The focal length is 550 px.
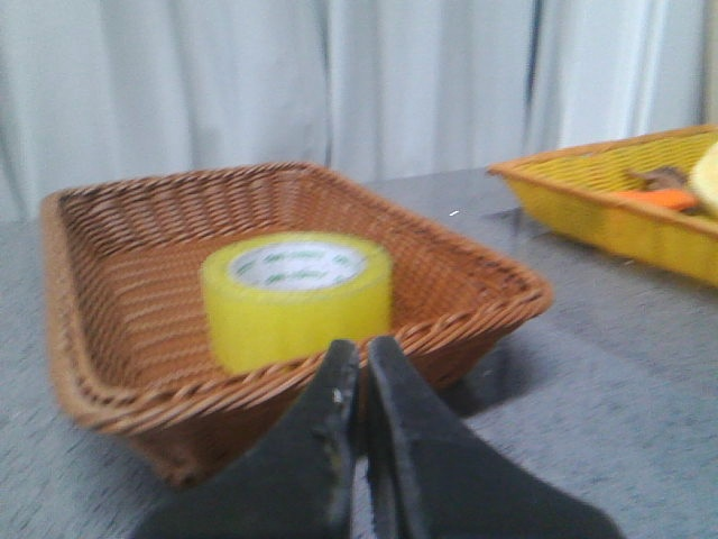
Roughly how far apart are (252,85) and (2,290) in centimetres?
32.3

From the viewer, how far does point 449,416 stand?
81 mm

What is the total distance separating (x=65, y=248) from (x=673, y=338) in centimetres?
39.3

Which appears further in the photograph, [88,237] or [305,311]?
[88,237]

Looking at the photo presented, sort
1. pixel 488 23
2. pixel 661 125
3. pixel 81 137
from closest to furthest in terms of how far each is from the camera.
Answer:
pixel 81 137
pixel 488 23
pixel 661 125

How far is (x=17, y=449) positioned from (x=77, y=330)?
7.6cm

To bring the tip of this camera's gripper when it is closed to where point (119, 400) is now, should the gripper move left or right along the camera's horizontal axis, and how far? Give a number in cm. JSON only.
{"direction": "left", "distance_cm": 8.5}

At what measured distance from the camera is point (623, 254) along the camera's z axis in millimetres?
478

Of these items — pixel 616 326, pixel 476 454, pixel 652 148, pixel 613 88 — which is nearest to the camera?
pixel 476 454

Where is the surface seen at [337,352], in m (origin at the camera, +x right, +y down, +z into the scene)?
(-0.004, 0.019, 0.102)

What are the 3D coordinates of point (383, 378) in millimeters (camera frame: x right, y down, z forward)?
(4, 22, 92)

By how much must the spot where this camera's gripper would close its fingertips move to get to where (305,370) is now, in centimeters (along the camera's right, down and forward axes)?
(-2.1, 1.6, 10.4)

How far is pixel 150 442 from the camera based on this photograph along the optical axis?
0.700 ft

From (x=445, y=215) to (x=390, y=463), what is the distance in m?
0.547

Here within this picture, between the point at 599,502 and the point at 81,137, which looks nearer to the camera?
the point at 599,502

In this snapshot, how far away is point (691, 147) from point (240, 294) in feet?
2.160

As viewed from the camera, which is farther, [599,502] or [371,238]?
[371,238]

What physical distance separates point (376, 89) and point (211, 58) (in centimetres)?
20.8

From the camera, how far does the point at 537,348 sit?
0.359 metres

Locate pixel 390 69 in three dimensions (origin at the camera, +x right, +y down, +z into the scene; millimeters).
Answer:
(41, -233, 727)

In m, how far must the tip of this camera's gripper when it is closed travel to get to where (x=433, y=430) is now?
0.042

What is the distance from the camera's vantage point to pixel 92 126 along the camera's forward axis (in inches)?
22.54

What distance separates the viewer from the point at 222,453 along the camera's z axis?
0.234 m

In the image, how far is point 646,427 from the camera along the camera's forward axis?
0.952 feet

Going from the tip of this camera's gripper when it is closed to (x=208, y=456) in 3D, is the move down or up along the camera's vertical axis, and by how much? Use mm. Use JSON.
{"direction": "down", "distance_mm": 54}

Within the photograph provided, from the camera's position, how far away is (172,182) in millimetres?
486

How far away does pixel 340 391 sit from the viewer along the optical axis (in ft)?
0.283
